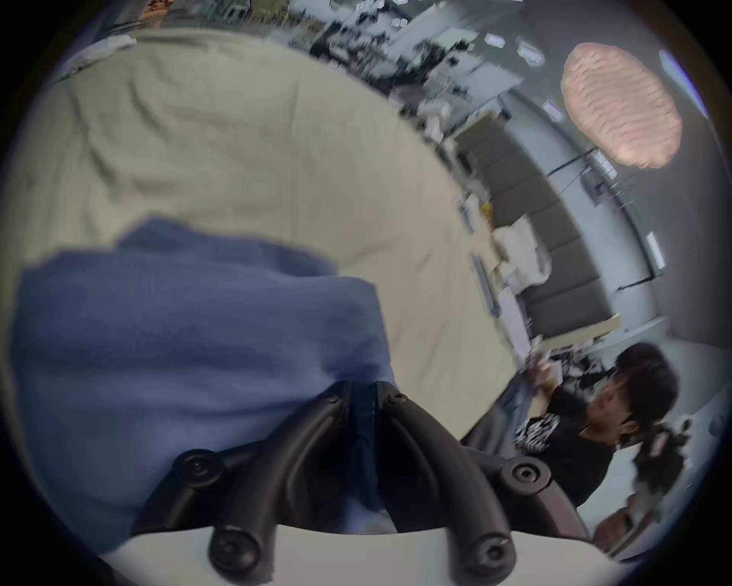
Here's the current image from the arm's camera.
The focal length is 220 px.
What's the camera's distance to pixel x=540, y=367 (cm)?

Estimated at 45.2 cm.

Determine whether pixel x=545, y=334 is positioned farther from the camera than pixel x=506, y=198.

No

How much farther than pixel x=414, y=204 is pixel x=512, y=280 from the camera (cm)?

Approximately 23.5 cm.

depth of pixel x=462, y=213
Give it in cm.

It's roughly 49.0 cm from the lens.

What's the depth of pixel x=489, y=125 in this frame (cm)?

About 77.0 cm from the camera.

